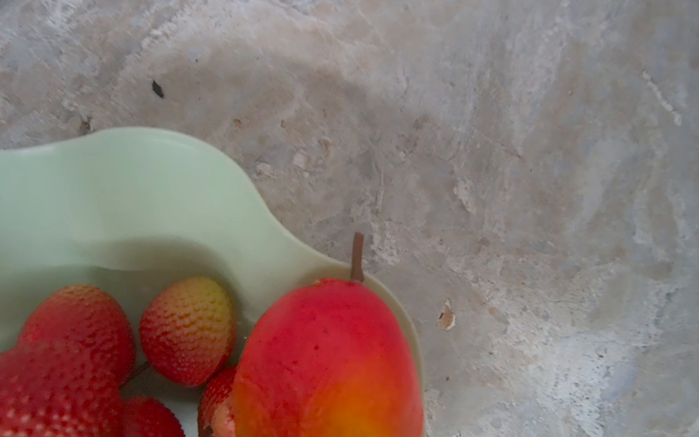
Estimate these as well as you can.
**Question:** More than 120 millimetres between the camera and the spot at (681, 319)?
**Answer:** yes

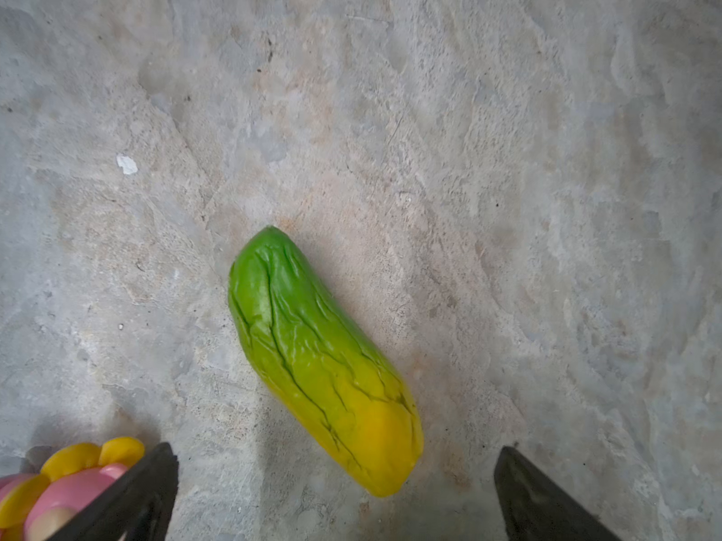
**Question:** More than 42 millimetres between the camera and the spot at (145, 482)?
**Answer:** yes

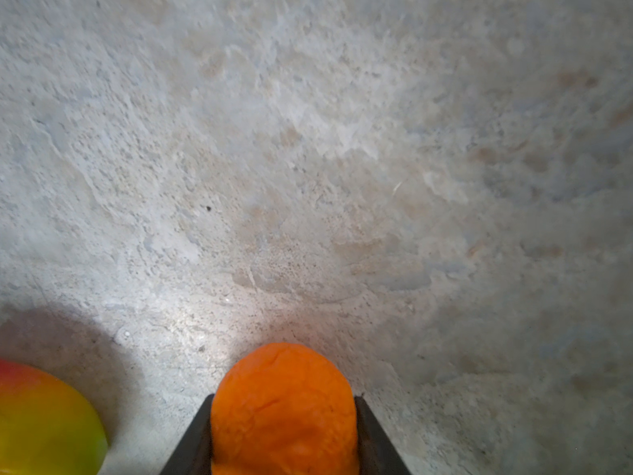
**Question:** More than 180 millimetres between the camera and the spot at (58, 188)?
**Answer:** no

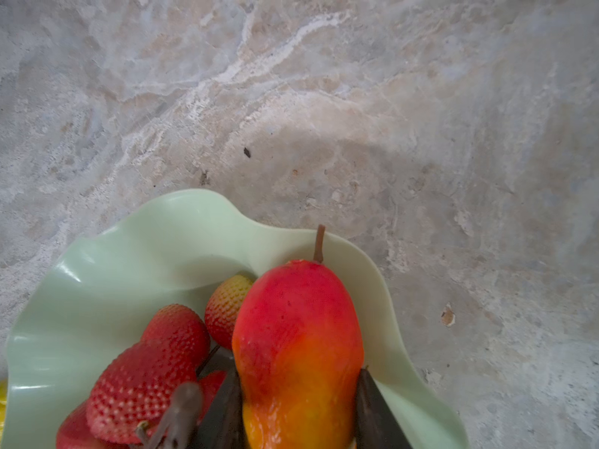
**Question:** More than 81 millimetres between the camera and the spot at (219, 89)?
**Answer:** yes

